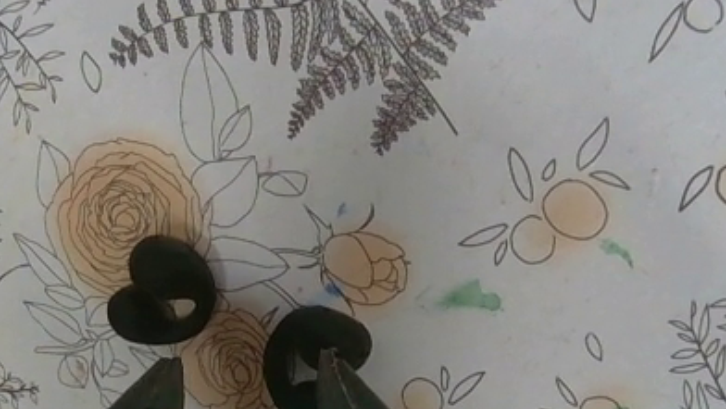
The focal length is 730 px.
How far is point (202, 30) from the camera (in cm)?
15.9
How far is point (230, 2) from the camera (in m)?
0.156
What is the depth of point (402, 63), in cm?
14.9
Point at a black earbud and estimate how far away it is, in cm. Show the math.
Pixel: (167, 269)
Edges: (144, 343), (188, 245)
Span in pixels = sqrt((188 - 144)^2 + (343 - 245)^2) = 107 px
Physical span: about 2.6 cm
Distance from the camera = focal length * physical span / span in pixels = 730 * 2.6 / 107 = 17.7 cm
